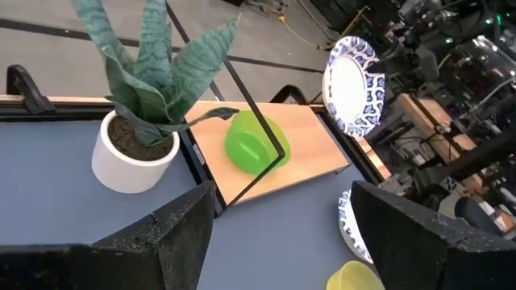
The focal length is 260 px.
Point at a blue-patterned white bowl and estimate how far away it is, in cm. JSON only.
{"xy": [353, 88], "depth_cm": 53.8}
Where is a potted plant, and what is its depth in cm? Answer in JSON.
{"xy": [158, 101], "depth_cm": 24.1}
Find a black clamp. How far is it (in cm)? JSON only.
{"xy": [22, 87], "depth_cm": 32.9}
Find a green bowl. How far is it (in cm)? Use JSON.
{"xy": [251, 152], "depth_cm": 40.8}
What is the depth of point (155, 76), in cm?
27.9
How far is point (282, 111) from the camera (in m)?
0.66
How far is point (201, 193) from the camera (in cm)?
9.1
